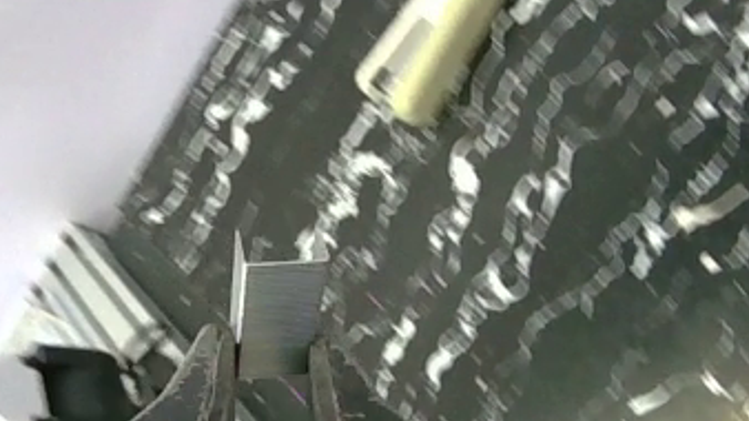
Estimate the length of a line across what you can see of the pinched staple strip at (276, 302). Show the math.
Actual size ≈ 1.9 cm
Endpoints: (267, 378), (281, 262)
Apparent size = √((281 − 267)² + (378 − 262)²) = 117 px
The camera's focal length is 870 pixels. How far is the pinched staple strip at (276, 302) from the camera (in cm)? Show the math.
Depth = focal length × actual size / apparent size = 870 × 1.9 / 117 = 14.1 cm
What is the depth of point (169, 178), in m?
0.745
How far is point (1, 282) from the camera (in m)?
0.813
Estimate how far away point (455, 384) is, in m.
0.489
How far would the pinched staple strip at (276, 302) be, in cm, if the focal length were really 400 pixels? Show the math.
Depth = focal length × actual size / apparent size = 400 × 1.9 / 117 = 6.5 cm
